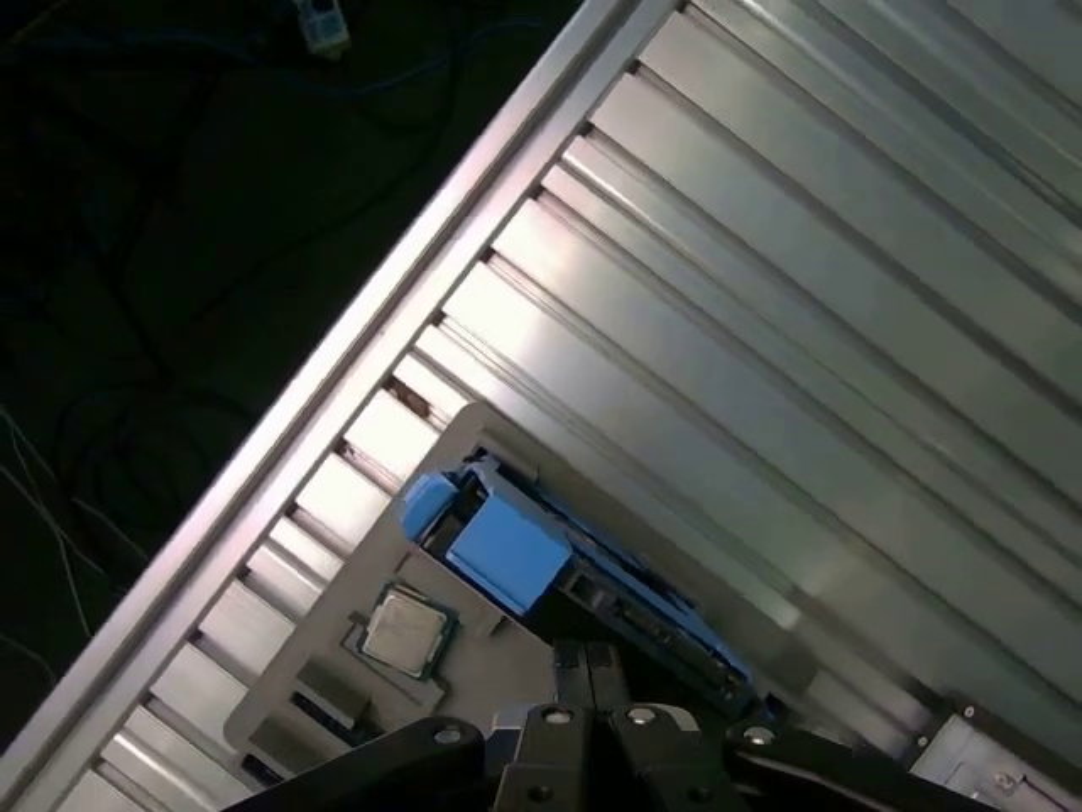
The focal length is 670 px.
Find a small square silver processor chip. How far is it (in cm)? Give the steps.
Location: (408, 626)
Edge pixels: (372, 617), (440, 648)
Span in pixels = √((440 - 372)² + (648 - 617)²) = 75 px
Physical span ≈ 3.5 cm
Depth = focal length × physical span / span in pixels = 670 × 3.5 / 75 = 31.3 cm
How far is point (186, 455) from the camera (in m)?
1.160
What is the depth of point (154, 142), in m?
1.138
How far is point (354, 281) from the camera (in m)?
1.162
